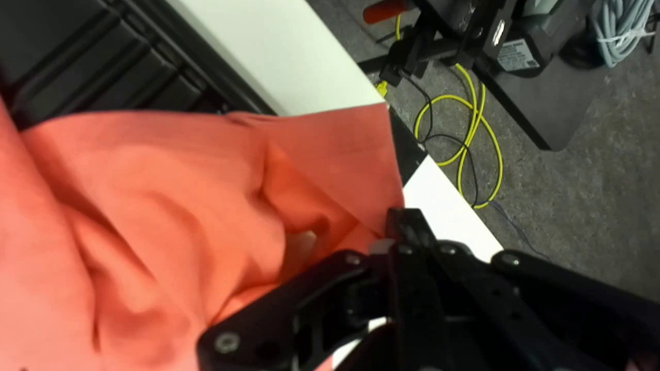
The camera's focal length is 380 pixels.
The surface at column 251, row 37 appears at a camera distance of 0.210 metres.
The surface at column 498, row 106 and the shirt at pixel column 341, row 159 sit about 1.310 metres from each other.
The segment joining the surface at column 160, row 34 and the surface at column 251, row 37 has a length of 0.055 metres.
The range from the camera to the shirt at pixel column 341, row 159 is 0.172 metres.
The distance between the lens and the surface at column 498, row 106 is 1.318 metres.
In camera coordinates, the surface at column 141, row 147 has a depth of 0.166 metres.
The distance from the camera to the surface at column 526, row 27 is 0.291 metres.
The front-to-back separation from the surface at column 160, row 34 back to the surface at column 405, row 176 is 0.102 metres.
